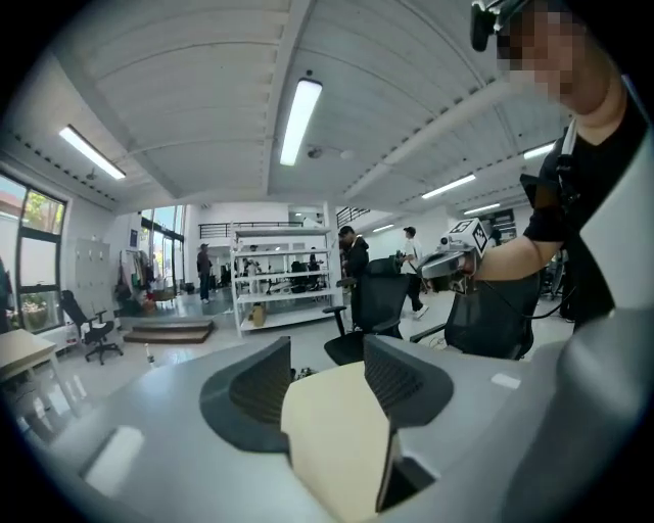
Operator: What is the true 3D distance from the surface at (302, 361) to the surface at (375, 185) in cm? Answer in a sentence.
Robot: The Euclidean distance from the surface at (302, 361) to the surface at (375, 185) measures 374 centimeters.
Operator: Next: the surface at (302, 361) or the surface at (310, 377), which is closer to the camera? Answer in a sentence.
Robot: Of the surface at (310, 377) and the surface at (302, 361), the one nearer the lens is the surface at (310, 377).
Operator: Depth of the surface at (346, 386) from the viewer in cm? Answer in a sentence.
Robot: The surface at (346, 386) is at a depth of 41 centimeters.
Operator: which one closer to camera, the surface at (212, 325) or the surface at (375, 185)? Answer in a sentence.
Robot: In the depth comparison of the surface at (212, 325) and the surface at (375, 185), the closer one is the surface at (212, 325).
